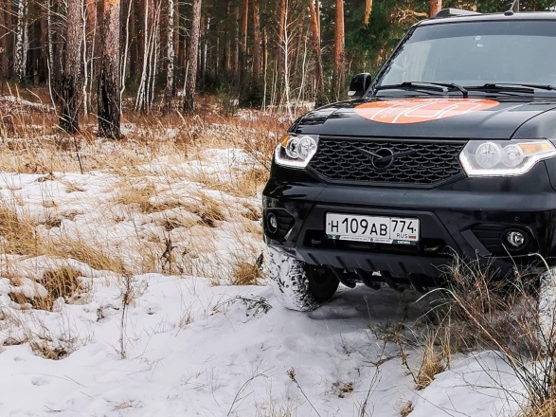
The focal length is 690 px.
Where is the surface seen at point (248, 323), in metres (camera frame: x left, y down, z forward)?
(0.16, 0.73, 4.67)

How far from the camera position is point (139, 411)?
3.78 meters

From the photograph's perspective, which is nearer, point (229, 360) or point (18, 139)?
point (229, 360)

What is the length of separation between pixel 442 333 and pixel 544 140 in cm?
127

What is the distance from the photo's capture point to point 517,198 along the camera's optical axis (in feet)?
11.0

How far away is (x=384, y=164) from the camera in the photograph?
148 inches

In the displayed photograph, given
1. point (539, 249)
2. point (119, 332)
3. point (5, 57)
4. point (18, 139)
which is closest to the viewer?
point (539, 249)

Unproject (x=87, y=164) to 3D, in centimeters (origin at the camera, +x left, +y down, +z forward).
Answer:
(242, -61, 967)

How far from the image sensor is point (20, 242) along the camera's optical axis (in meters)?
5.96

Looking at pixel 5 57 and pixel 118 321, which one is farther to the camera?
pixel 5 57

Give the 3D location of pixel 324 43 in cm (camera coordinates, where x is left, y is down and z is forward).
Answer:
(-356, -1245, 5149)

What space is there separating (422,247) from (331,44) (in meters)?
45.6

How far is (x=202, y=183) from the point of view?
8.52m

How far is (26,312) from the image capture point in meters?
4.97

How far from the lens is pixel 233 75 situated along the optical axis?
1617 inches

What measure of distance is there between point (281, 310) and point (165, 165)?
5059 mm

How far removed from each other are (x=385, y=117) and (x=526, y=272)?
3.89 ft

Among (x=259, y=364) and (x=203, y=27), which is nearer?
(x=259, y=364)

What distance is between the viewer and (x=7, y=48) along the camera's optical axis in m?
43.5

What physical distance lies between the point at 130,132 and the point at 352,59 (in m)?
11.7

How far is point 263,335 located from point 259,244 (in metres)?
1.98

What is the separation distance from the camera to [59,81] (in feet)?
75.8

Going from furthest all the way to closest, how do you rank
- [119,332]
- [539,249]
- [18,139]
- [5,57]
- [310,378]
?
[5,57] > [18,139] > [119,332] > [310,378] > [539,249]
